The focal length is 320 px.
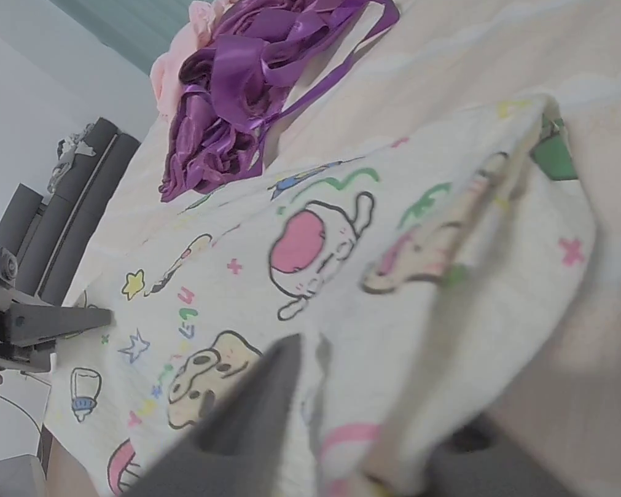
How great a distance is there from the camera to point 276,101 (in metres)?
0.272

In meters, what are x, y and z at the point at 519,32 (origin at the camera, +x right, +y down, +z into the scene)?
(0.116, -0.113, 0.125)

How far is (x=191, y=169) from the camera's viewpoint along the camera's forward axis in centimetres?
29.7

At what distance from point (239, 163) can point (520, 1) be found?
24.6cm

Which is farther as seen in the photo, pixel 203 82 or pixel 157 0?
pixel 157 0

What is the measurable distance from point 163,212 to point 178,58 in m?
0.187

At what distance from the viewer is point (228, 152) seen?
272 millimetres

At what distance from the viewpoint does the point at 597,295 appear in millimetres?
80

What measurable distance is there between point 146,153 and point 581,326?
75.4 centimetres

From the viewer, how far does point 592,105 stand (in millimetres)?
92

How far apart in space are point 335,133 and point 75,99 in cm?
225.2

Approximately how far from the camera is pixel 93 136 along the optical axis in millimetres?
1738

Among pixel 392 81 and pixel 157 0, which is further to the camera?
pixel 157 0

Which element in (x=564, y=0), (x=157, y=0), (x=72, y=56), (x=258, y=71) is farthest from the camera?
(x=72, y=56)

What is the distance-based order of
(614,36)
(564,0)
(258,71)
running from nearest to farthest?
(614,36), (564,0), (258,71)

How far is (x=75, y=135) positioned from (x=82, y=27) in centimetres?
74.2

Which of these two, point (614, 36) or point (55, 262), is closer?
point (614, 36)

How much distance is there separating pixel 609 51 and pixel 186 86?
0.344 metres

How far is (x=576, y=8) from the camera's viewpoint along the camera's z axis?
10.2cm

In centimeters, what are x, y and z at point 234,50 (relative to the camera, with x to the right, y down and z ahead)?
(-6.8, -16.5, 23.4)

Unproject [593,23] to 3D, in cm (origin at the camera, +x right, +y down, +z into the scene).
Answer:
(14.2, -10.3, 9.4)

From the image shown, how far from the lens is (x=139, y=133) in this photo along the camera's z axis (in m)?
1.946

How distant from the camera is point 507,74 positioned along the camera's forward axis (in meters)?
0.125
